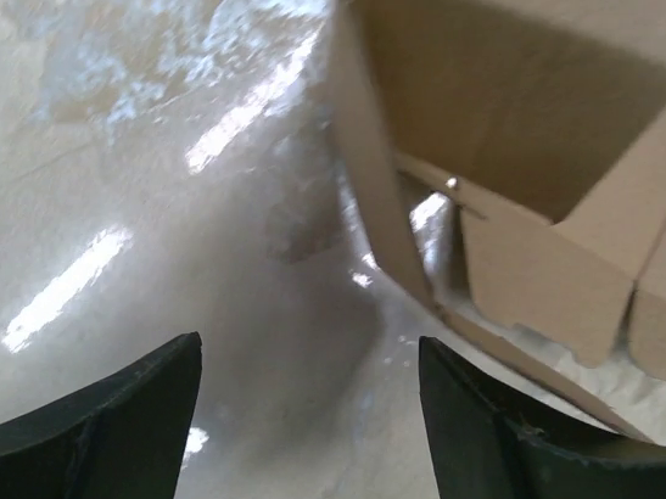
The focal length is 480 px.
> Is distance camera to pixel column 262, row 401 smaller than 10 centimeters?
no
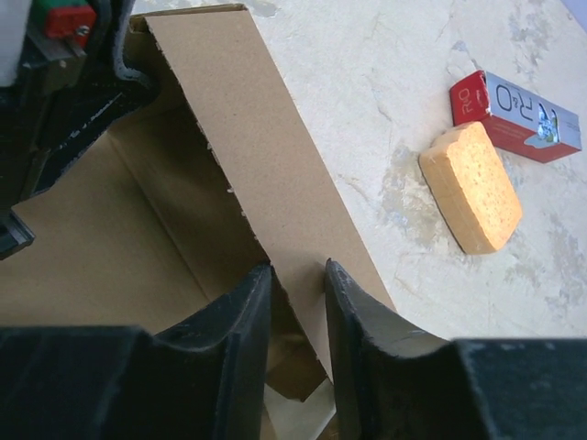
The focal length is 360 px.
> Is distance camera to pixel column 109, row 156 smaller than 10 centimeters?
no
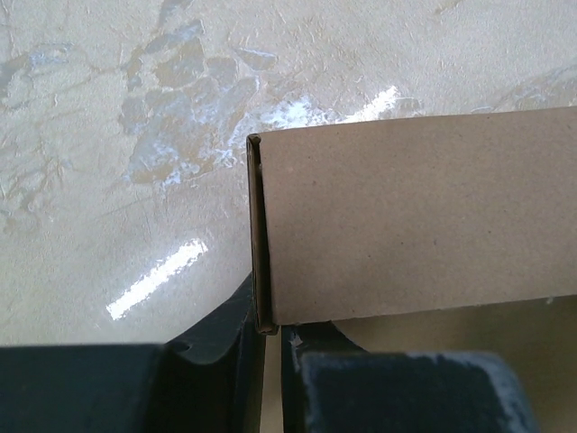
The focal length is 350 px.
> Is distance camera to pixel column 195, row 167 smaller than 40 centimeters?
yes
